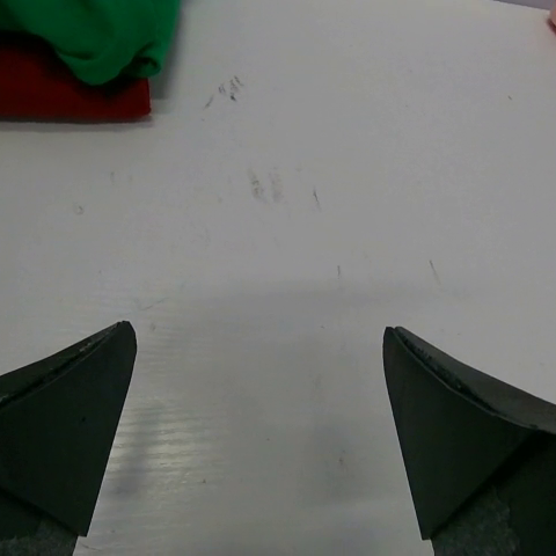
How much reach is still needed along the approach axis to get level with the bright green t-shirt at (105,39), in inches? 6.8
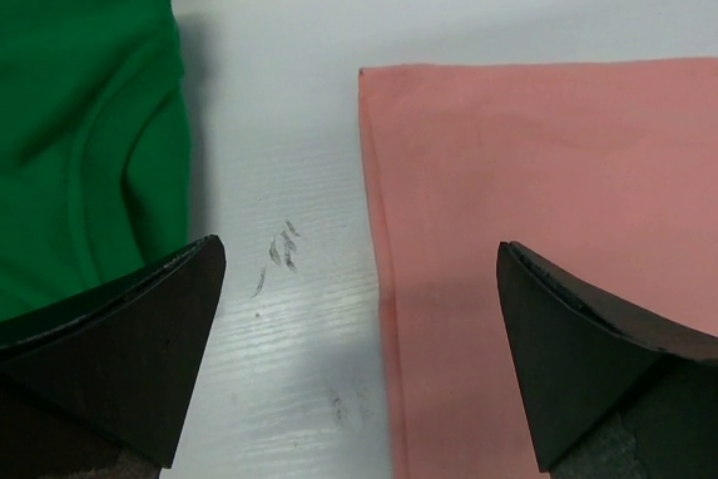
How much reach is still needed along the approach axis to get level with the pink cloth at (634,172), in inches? 4.1
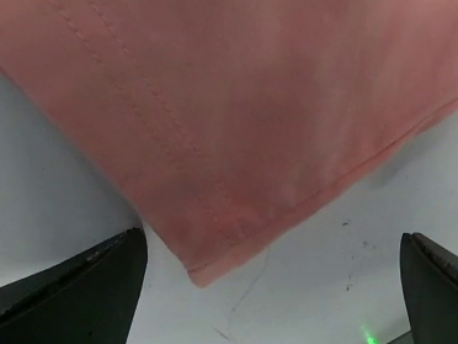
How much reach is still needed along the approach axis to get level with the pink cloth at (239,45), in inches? 0.9
